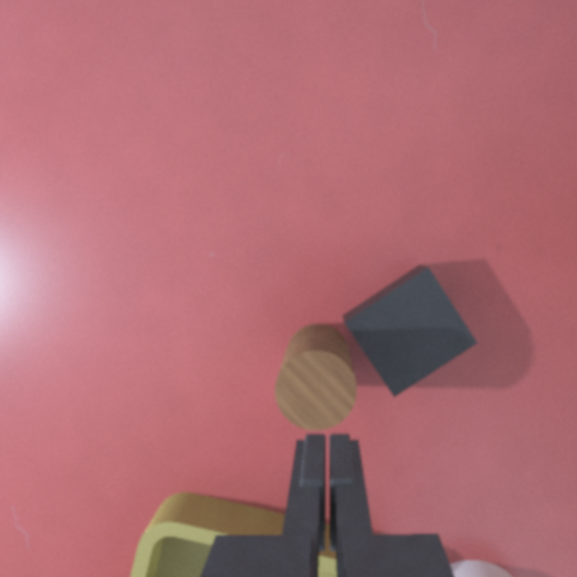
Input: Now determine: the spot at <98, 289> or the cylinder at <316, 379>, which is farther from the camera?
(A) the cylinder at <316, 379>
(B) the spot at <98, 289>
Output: B
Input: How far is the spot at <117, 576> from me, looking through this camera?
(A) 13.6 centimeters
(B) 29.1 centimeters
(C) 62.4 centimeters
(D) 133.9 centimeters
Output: B
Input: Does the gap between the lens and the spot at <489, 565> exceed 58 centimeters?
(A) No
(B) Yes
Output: A
